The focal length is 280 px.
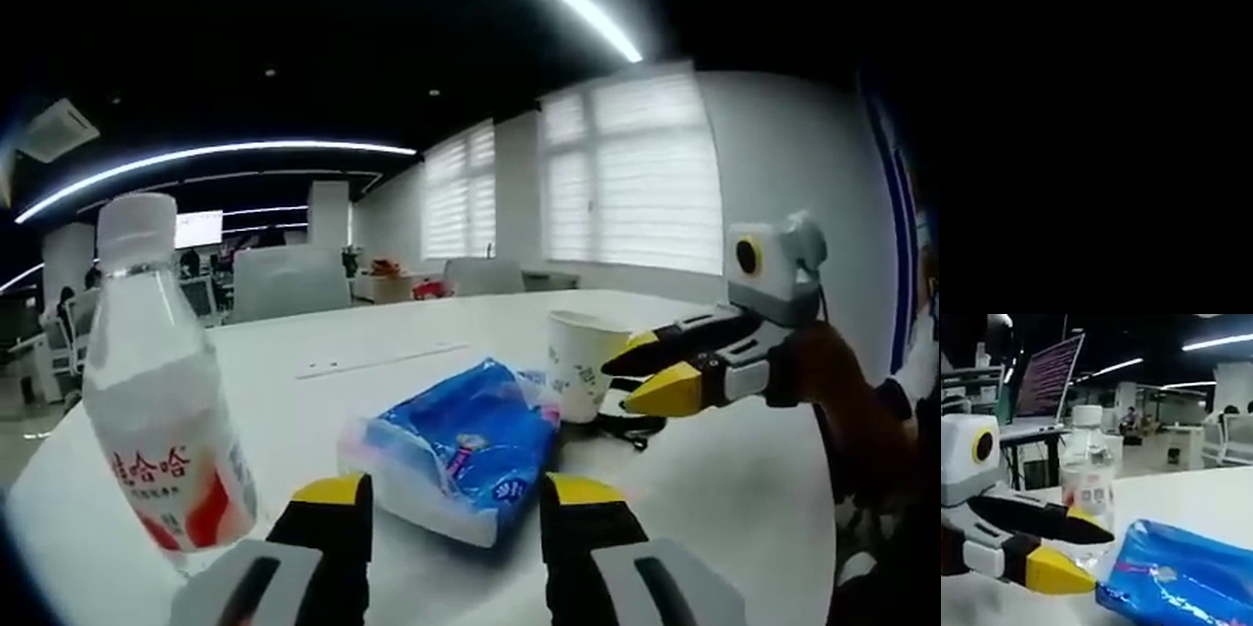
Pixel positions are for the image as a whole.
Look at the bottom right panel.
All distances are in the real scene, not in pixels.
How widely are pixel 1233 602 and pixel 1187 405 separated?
5010 mm

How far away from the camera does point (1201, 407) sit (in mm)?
4679

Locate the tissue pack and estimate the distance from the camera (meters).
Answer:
(1191, 584), 0.183 meters

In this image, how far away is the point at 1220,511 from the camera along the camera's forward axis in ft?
1.59

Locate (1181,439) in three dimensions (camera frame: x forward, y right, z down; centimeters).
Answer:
(447.5, 136.4, -50.9)

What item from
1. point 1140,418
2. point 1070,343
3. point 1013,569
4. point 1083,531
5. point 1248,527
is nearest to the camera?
point 1013,569

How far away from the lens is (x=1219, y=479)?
76.4 centimetres

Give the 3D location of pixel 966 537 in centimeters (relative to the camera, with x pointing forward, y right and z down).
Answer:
(16.2, -8.5, 3.6)

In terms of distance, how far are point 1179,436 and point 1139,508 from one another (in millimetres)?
4257

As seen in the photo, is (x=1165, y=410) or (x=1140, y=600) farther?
(x=1165, y=410)

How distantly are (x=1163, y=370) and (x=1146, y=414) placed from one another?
871mm

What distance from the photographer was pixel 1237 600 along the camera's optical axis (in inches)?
6.27

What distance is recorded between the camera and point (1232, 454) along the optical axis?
278.5 cm

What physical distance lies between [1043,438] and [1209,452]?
2.97 m

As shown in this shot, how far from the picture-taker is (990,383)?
4660 millimetres

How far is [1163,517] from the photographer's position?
468 millimetres

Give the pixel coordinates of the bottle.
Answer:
(1088,479)

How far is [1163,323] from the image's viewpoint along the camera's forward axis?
3934 millimetres

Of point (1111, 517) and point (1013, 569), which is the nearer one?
point (1013, 569)
